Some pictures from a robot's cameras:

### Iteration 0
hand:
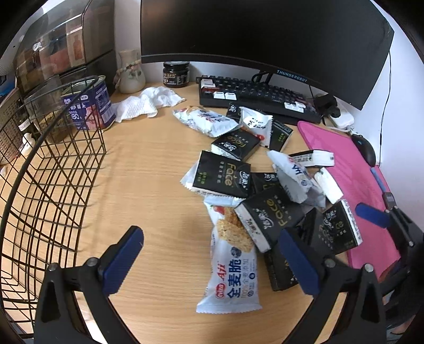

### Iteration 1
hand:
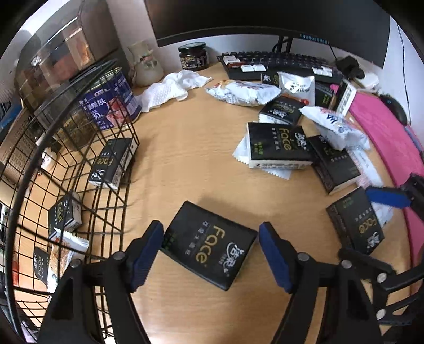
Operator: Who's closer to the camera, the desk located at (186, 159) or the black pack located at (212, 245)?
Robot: The black pack
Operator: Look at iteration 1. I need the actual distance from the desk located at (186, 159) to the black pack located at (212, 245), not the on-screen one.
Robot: 4.0 inches
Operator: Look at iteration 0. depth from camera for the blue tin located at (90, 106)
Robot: 7.3 inches
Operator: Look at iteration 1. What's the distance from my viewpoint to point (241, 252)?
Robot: 4.0 inches
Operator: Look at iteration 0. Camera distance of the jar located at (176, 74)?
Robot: 12.4 inches
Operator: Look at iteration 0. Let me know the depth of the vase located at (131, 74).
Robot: 11.1 inches
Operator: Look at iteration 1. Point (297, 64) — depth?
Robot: 9.6 inches
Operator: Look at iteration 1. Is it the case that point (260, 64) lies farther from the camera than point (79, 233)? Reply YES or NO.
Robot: YES
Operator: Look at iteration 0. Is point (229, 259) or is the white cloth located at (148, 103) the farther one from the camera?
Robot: The white cloth located at (148, 103)
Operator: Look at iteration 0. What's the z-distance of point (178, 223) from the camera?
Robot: 6.5 inches
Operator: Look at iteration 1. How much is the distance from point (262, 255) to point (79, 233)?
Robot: 8.0 inches
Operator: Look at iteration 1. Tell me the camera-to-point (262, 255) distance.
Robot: 4.6 inches
